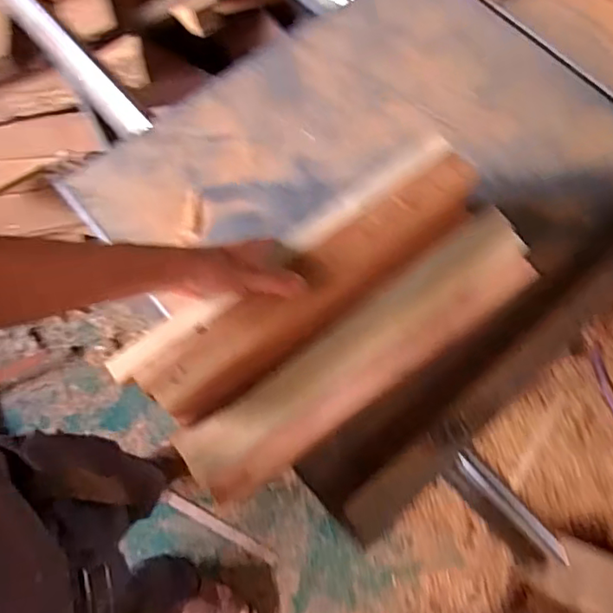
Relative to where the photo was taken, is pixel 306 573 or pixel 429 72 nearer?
pixel 429 72

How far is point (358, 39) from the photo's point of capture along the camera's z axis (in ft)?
2.949

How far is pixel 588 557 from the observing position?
1.168 metres

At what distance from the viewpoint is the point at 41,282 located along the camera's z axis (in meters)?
0.477

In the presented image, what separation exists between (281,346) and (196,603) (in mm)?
872

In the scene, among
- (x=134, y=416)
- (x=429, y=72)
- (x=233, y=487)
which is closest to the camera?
(x=233, y=487)

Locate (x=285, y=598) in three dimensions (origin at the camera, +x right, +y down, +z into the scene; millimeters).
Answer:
(-46, 642, 1255)

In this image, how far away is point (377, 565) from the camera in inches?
49.95

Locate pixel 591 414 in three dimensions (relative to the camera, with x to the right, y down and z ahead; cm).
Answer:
(68.4, 25.9, 136.2)

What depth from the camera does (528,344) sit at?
26.30 inches

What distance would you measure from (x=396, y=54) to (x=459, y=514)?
96.6cm

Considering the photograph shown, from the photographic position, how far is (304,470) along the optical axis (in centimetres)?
66.6

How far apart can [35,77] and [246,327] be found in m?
1.140

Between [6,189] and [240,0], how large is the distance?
0.804 meters

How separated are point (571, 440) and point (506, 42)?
0.935 m

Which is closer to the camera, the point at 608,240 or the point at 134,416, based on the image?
the point at 608,240

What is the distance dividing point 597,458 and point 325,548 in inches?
26.42

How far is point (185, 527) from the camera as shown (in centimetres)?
134.1

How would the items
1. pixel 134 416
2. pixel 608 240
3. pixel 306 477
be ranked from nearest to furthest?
pixel 306 477 → pixel 608 240 → pixel 134 416

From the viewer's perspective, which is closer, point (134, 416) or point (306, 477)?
point (306, 477)

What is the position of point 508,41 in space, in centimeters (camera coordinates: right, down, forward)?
(31.7, -41.6, 88.5)

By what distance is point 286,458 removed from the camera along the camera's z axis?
599 mm

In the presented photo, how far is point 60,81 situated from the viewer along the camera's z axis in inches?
54.32
